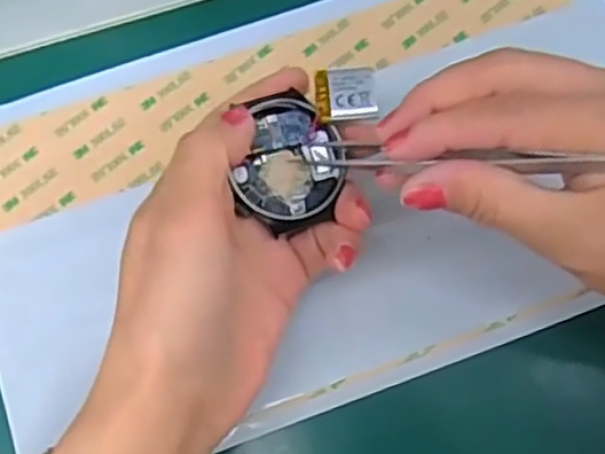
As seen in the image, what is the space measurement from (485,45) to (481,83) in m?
0.104

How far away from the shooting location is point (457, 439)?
13.22 inches

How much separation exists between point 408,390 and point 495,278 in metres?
0.069

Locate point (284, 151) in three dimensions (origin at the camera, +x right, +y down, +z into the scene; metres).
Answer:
(-0.007, -0.028, 0.285)

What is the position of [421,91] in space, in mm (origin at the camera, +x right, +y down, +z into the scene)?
(39, -45, 249)

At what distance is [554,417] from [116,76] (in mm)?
241

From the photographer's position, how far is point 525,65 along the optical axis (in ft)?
0.769

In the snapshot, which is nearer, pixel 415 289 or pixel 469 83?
pixel 469 83

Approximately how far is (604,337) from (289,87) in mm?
162

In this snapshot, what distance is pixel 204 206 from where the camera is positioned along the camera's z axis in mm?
231

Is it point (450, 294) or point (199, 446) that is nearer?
point (199, 446)

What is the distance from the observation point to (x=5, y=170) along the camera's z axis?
0.326 meters

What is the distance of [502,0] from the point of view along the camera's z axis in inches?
13.51

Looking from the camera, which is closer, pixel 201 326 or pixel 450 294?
pixel 201 326

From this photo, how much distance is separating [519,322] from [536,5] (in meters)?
0.146

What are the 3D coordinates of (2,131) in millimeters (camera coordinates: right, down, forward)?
(-129, -41, 332)

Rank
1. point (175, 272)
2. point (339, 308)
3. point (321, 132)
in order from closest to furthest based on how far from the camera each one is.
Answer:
point (175, 272) < point (321, 132) < point (339, 308)

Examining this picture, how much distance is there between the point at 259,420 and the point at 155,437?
0.221ft

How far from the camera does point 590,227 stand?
22.4 cm

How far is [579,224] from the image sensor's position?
8.84 inches

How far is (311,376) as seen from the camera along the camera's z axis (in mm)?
307

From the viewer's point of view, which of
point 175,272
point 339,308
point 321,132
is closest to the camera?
point 175,272

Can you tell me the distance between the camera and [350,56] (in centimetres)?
33.7
